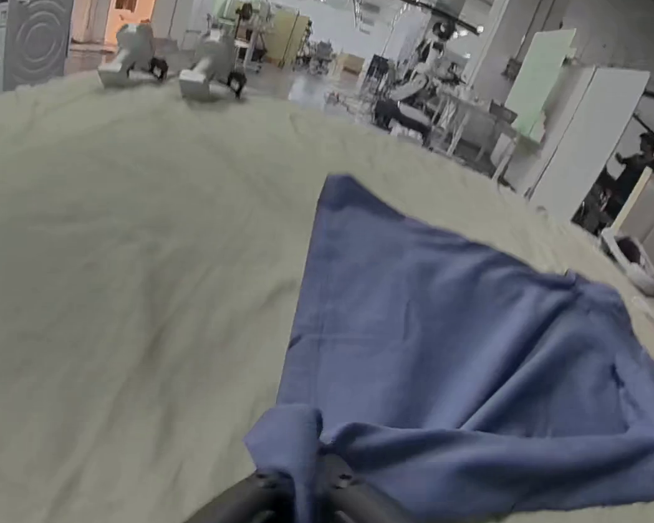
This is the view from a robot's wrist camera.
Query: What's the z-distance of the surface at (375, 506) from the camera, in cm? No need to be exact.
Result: Somewhere near 7 centimetres.
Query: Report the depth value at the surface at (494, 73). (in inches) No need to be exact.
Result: It's roughly 198 inches from the lens.
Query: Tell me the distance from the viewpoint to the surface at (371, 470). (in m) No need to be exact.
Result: Estimated at 0.15 metres.
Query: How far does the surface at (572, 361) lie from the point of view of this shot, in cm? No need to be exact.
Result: Close to 31 centimetres.
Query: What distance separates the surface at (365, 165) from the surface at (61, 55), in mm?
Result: Best guess: 2532 millimetres.
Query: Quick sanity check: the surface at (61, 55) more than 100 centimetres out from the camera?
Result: yes
